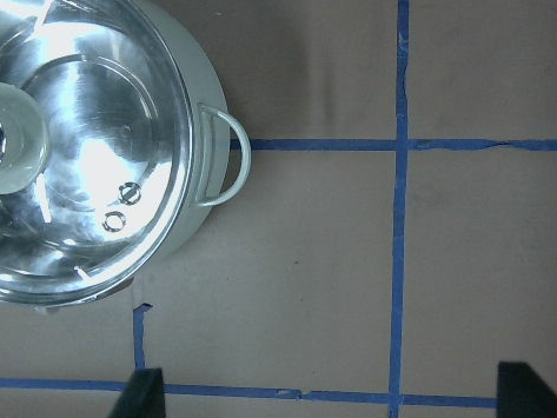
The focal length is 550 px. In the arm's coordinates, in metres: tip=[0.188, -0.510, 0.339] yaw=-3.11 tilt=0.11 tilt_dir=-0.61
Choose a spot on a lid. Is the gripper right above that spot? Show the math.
Lid: pixel (31, 24)
Going straight down, the gripper lands at: (333, 224)
Offset right in the picture ≈ -0.239 m
Offset up in the picture ≈ 0.175 m
Picture right, in the arm's axes = (cos(yaw), sin(yaw)) = (cos(-3.11), sin(-3.11)) = (-1.000, -0.032)
Picture up, in the arm's axes = (-sin(yaw), cos(yaw)) = (0.032, -1.000)
Move = offset right × picture right + offset up × picture up = -0.239 × (-1.000, -0.032) + 0.175 × (0.032, -1.000) = (0.245, -0.167) m
Target = tip + move = (0.188, -0.510) + (0.245, -0.167) = (0.433, -0.677) m
Length of the move = √(0.245² + (-0.167)²) = 0.297 m
Lined up (within 0.02 m)? 0.297 ≥ 0.02, so no
